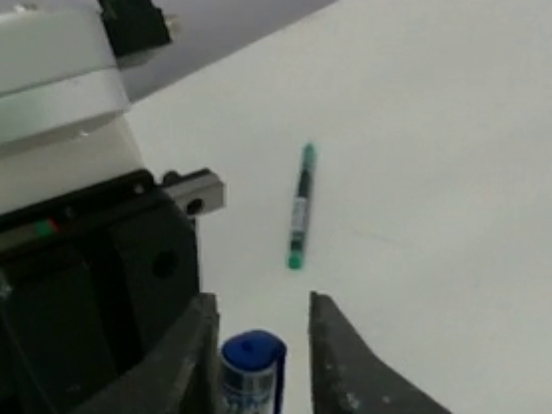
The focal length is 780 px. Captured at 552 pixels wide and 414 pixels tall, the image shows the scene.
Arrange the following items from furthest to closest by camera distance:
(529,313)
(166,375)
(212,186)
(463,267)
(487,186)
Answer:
(487,186) → (463,267) → (529,313) → (212,186) → (166,375)

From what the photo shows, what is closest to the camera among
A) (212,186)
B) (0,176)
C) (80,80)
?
(80,80)

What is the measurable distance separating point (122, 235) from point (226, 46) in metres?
0.63

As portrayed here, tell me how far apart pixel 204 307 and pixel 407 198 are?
1.468 feet

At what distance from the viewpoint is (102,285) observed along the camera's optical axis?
0.20 m

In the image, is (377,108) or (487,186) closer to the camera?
(487,186)

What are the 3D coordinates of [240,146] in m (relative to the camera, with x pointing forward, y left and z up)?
(0.661, 0.030, 0.051)

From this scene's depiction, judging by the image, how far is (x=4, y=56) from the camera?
150 mm

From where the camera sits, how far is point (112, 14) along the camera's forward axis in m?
0.17

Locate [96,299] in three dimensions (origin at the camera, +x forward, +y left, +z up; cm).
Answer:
(19.3, 4.4, -2.3)

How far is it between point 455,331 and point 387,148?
6.63 inches

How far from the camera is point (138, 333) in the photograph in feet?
0.65

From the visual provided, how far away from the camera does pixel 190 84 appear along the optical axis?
2.402ft

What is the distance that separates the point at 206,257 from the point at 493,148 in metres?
0.23

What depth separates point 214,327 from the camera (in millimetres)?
136

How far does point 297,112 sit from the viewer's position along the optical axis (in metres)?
0.66

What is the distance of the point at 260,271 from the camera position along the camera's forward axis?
57.5cm

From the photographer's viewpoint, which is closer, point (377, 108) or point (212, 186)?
point (212, 186)

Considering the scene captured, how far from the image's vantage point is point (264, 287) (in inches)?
22.27

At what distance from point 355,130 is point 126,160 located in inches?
17.22

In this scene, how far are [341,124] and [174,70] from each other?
238 millimetres

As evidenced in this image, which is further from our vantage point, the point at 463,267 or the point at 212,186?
the point at 463,267

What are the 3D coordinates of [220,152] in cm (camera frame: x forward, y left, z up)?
(66.4, 4.7, 4.7)
